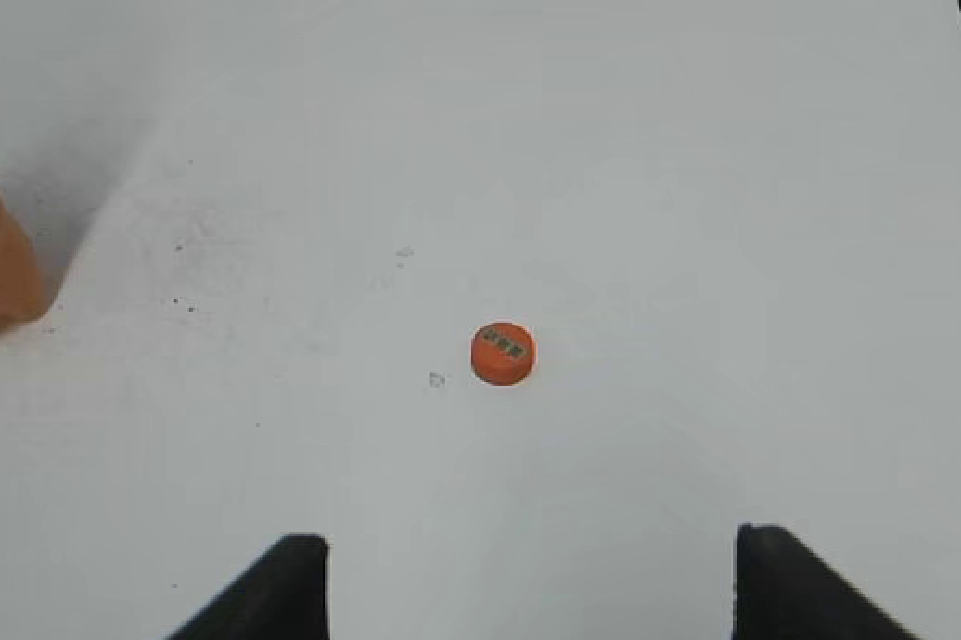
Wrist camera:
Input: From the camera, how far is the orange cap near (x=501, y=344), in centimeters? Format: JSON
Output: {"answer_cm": 40.7}
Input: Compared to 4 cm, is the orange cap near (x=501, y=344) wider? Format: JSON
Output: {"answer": false}
